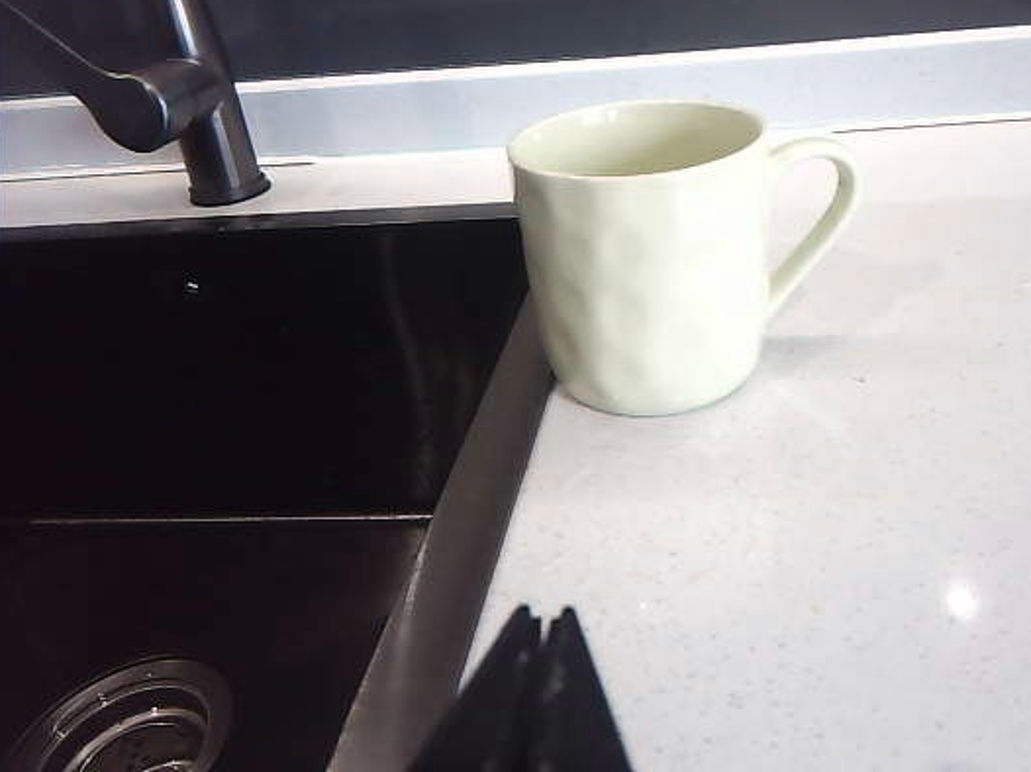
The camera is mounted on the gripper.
- To make the drain strainer's bounding box enclose the mug as well, do you extend it on the left or right side? Return JSON.
- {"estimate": "right"}
- If we keep only the pixel columns to the left of the drain strainer's center, is the mug's center kept? Return JSON.
- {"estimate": "no"}
- To stretch a string straight from the camera to one object, which needs the shorter string, the mug or the drain strainer? Return JSON.
- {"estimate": "the mug"}
- Adding atmospheric haze in post, where far objects fade toward gray, which of the mug or the drain strainer would keep more of its original color? Return JSON.
- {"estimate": "the mug"}
